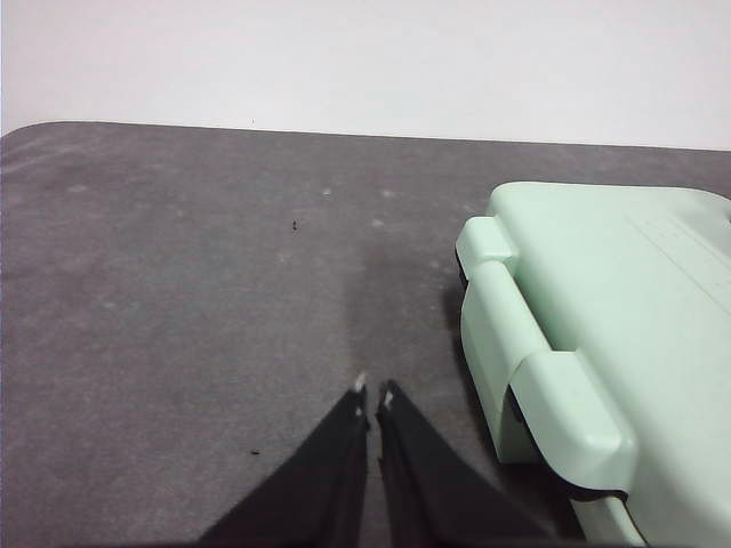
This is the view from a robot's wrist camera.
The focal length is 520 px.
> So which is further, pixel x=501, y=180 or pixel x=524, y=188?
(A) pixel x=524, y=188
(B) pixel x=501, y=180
B
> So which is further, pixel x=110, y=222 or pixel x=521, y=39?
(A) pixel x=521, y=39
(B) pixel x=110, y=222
A
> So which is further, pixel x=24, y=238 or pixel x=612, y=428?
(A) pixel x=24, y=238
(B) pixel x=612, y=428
A
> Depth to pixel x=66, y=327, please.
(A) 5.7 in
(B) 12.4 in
B
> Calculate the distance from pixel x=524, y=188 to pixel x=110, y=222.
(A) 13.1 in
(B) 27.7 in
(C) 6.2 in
A
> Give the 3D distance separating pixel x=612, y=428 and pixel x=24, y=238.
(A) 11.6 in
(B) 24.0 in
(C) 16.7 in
C
